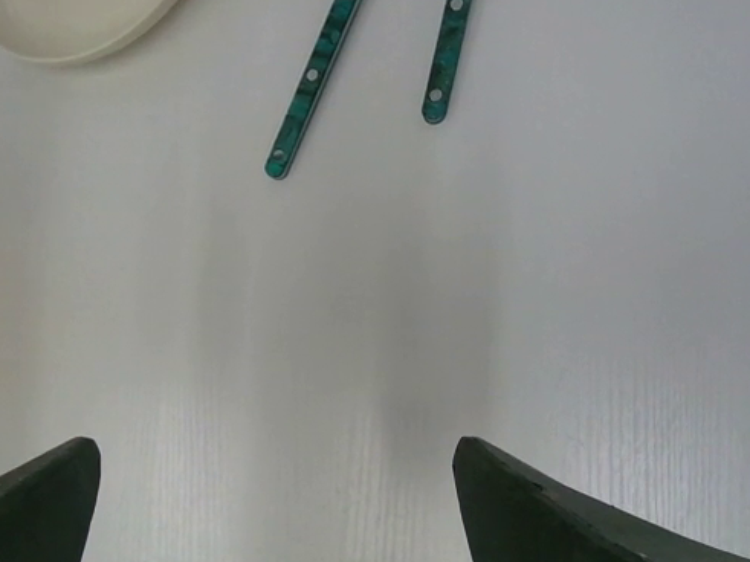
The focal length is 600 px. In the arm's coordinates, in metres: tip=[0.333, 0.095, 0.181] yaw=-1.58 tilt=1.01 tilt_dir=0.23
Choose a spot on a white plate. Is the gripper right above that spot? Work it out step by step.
White plate: at (43, 26)
Going straight down, the gripper lands at: (393, 432)
Error right in the picture ≈ -0.225 m
Error up in the picture ≈ 0.263 m
Picture right, in the arm's axes = (cos(yaw), sin(yaw)) = (cos(-1.58), sin(-1.58)) = (-0.009, -1.000)
Picture up, in the arm's axes = (-sin(yaw), cos(yaw)) = (1.000, -0.009)
Move = error right × picture right + error up × picture up = -0.225 × (-0.009, -1.000) + 0.263 × (1.000, -0.009) = (0.265, 0.223) m
Target = tip + move = (0.333, 0.095) + (0.265, 0.223) = (0.598, 0.318) m
Length of the move = √(0.265² + 0.223²) = 0.346 m
Lined up (within 0.02 m)? 0.346 ≥ 0.02, so no
